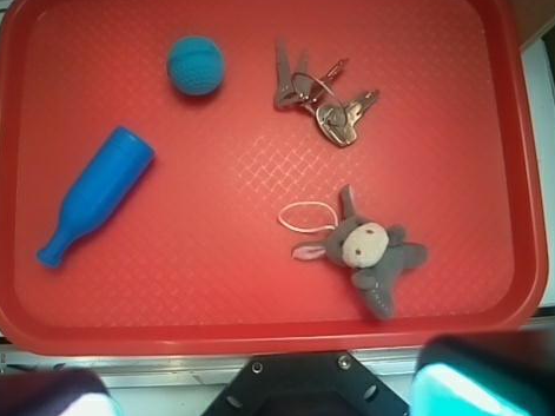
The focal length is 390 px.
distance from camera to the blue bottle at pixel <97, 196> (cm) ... 25.6
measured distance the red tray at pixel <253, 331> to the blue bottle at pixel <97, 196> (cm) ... 14.0
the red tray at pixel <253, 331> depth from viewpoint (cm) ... 26.4
